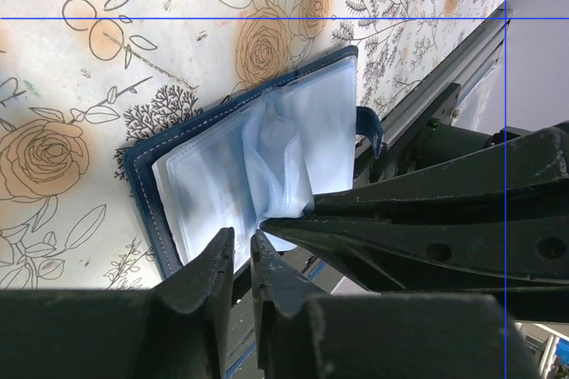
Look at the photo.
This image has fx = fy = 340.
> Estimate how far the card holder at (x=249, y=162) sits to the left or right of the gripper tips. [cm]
I'd say 0.4 centimetres to the right.
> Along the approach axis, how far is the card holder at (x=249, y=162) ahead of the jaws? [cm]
Around 3.2 centimetres forward.
